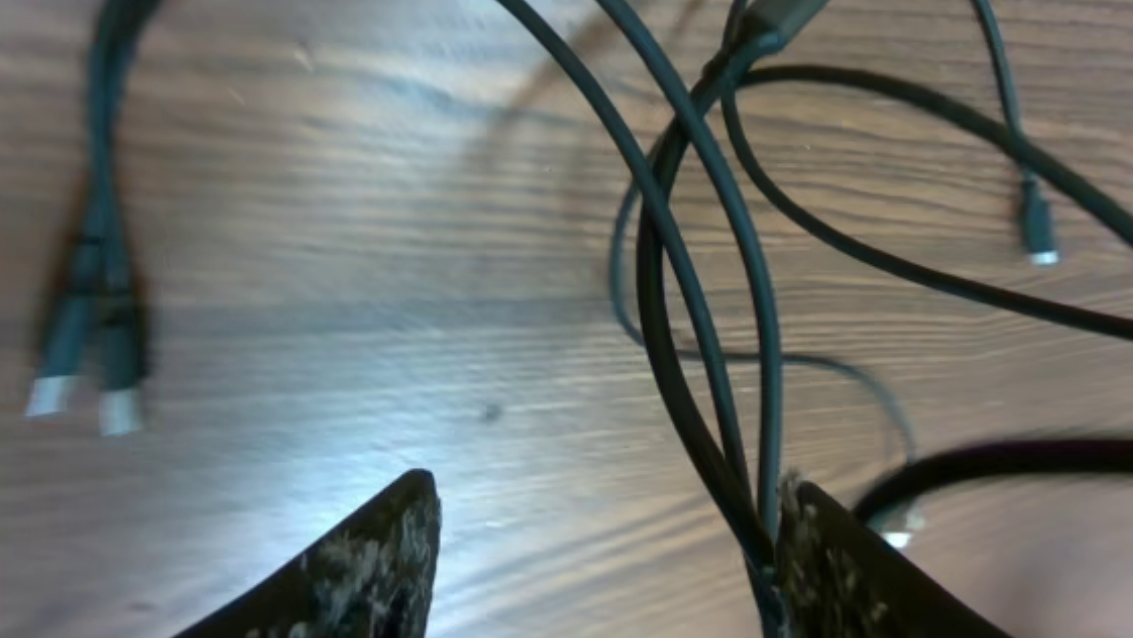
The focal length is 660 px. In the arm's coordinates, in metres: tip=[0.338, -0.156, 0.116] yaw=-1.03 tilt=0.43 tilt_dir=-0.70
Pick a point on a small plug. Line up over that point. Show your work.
Small plug: pixel (1035, 208)
Going straight down, the gripper lands at: (454, 265)
Error right in the picture ≈ 0.261 m
Error up in the picture ≈ -0.002 m
Picture right, in the arm's axes = (cos(yaw), sin(yaw)) = (cos(-1.03), sin(-1.03)) = (0.515, -0.857)
Picture up, in the arm's axes = (-sin(yaw), cos(yaw)) = (0.857, 0.515)
Move = error right × picture right + error up × picture up = 0.261 × (0.515, -0.857) + (-0.002) × (0.857, 0.515) = (0.133, -0.225) m
New position = tip + move = (0.338, -0.156) + (0.133, -0.225) = (0.471, -0.381) m
Distance to move = √(0.133² + (-0.225)²) = 0.261 m
Lined up already (within 0.02 m)? 0.261 ≥ 0.02, so no
